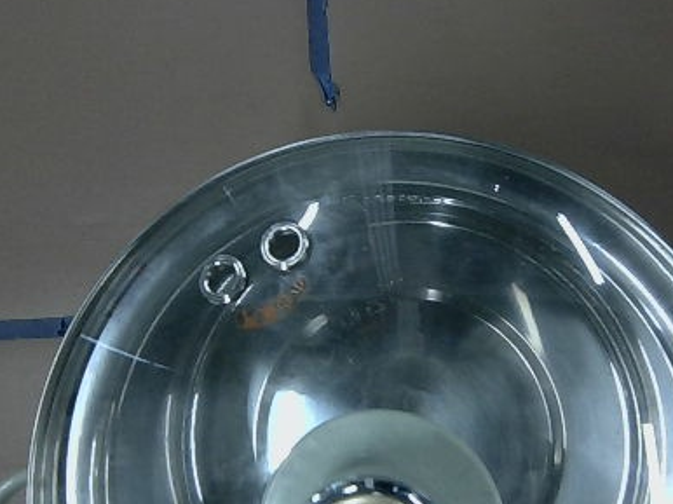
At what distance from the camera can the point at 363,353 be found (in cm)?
34.9

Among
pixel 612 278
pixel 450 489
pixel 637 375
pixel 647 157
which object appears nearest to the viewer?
pixel 450 489

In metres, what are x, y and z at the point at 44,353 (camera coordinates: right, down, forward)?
(-0.147, 0.051, 0.419)

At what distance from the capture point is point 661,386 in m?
0.27

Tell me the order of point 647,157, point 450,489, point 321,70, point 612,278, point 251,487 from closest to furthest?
point 450,489 < point 612,278 < point 251,487 < point 647,157 < point 321,70

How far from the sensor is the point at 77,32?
1.375 feet

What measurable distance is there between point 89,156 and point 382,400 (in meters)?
0.20

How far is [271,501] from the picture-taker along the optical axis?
0.22m

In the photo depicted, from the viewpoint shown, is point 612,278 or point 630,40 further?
point 630,40

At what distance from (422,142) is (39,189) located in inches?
9.36

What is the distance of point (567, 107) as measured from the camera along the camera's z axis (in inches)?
14.94

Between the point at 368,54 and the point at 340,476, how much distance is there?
0.797ft

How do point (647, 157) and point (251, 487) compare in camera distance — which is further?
point (647, 157)

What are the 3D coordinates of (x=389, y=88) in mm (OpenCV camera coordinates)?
(26, -80, 394)

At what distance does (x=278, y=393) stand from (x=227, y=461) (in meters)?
0.04

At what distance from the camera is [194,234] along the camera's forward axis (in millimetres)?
275

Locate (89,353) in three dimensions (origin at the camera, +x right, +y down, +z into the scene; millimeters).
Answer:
(-82, 34, 276)

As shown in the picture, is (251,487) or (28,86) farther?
(28,86)

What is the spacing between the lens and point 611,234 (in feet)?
0.83

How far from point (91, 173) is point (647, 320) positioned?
0.923 feet

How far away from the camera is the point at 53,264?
41.9 cm

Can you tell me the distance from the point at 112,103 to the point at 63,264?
84 millimetres

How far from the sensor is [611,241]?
0.26m
